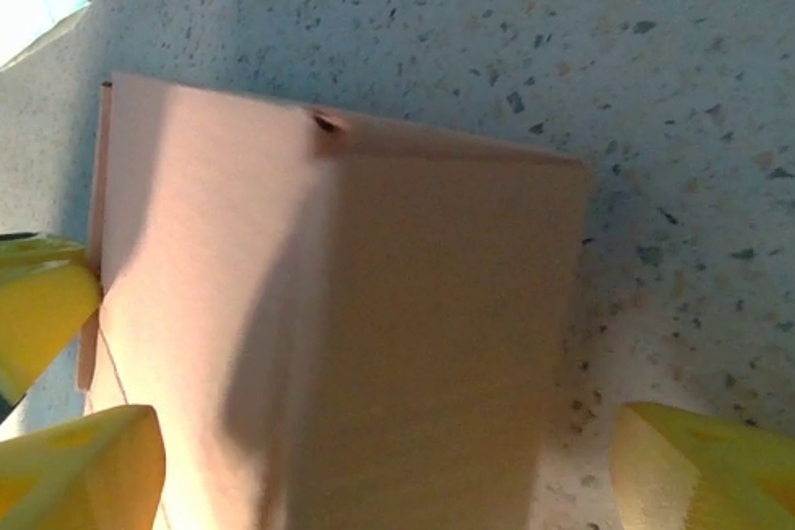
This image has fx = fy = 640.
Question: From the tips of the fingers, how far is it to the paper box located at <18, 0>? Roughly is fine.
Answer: 15 in

